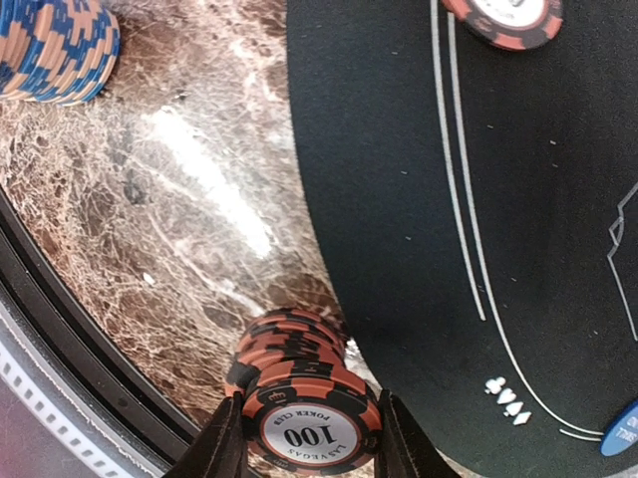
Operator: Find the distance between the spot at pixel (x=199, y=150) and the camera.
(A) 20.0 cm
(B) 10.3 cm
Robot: (B) 10.3 cm
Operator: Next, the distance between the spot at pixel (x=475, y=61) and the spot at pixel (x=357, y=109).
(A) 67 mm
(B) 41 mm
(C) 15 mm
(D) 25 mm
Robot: (B) 41 mm
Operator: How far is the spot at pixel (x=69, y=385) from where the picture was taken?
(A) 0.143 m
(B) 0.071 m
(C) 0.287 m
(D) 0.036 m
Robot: (A) 0.143 m
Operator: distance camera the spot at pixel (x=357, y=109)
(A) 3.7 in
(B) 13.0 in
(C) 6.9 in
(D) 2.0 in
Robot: (A) 3.7 in
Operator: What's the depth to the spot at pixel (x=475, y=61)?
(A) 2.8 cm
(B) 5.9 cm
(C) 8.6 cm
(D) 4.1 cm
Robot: (C) 8.6 cm
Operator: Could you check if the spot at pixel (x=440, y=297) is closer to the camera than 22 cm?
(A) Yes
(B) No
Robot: (A) Yes
